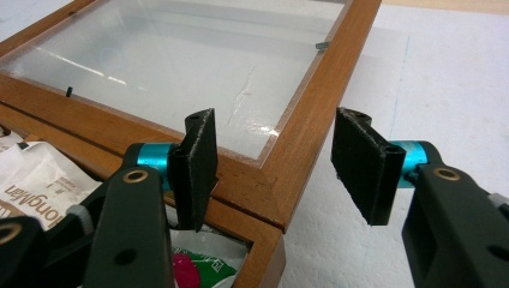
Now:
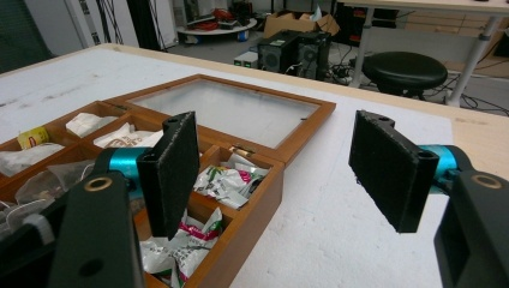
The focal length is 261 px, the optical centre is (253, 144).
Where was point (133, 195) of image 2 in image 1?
on the gripper
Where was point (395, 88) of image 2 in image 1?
out of view
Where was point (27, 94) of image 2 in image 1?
out of view
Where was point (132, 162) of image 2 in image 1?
on the gripper
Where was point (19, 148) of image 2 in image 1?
out of view
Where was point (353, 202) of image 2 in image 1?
hidden
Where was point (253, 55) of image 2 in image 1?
out of view
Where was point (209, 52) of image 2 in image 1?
out of view
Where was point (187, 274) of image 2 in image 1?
out of view
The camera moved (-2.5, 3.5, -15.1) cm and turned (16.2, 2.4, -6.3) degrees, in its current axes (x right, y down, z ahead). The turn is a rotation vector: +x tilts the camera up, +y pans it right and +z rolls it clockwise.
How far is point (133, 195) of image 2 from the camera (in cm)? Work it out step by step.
In image 1: it moves with the camera, so can't triangulate
Depth by eye ~ 8.1 cm
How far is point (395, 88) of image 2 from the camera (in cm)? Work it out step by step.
In image 1: out of view, so can't triangulate
Depth by eye ~ 100.2 cm
